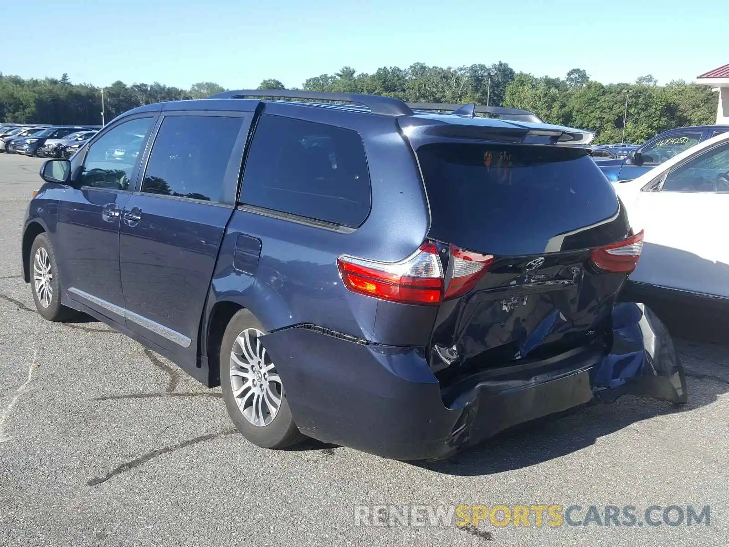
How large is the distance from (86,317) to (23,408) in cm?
195

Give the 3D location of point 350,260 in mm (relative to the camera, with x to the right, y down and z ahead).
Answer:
(-62, -60, 3102)

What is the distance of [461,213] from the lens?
10.3 feet

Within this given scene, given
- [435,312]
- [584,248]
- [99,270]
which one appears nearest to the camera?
[435,312]

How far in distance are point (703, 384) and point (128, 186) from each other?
13.9 ft

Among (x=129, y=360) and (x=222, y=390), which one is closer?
(x=222, y=390)

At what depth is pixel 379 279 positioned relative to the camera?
3.01 meters

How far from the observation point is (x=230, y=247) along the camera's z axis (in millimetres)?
3736

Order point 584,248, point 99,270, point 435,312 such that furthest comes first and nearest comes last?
point 99,270 → point 584,248 → point 435,312

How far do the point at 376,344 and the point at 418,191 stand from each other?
702 mm

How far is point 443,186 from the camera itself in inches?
125

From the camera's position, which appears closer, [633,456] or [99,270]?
[633,456]

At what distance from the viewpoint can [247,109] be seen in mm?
4043

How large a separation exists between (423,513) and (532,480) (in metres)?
0.65

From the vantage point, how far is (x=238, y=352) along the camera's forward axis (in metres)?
3.82

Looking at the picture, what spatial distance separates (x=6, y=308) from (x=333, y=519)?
4616 mm

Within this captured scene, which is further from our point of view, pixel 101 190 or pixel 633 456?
pixel 101 190

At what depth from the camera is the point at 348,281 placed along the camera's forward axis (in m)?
3.10

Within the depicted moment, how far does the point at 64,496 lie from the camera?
10.7ft

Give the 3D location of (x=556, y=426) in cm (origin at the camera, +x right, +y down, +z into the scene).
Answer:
(114, 91, 415)

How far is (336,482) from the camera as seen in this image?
11.3 ft

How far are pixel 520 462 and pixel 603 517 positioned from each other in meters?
0.57

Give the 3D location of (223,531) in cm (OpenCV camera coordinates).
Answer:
(-61, 111, 302)
